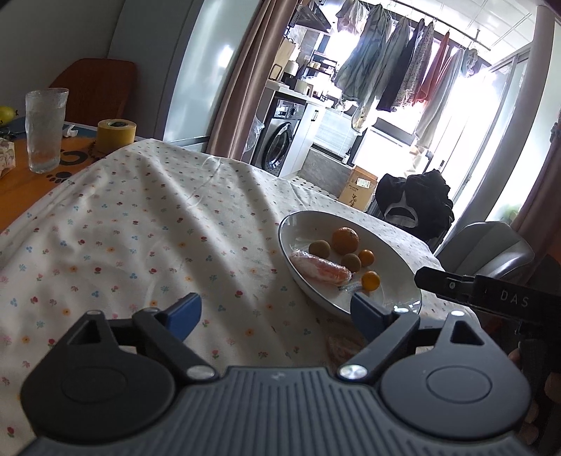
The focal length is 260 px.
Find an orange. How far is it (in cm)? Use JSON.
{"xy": [345, 239], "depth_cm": 35.5}
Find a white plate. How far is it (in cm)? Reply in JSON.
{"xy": [301, 228], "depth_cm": 34.6}
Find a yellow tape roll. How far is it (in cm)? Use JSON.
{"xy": [115, 133], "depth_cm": 37.8}
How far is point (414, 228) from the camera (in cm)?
115.8
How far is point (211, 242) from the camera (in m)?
0.278
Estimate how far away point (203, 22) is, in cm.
67.9
